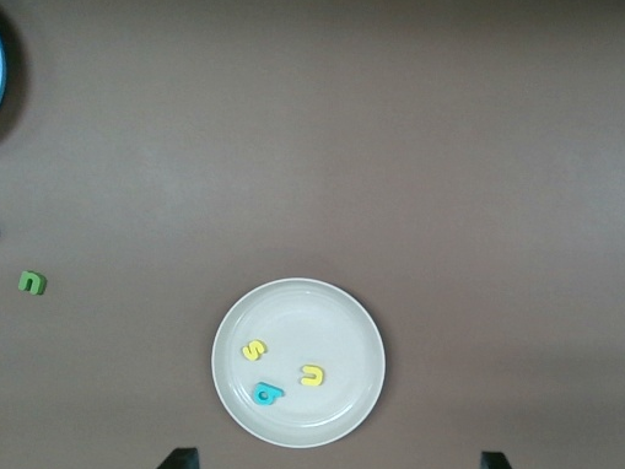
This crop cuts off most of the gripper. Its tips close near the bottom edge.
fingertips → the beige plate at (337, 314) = 39.3 centimetres
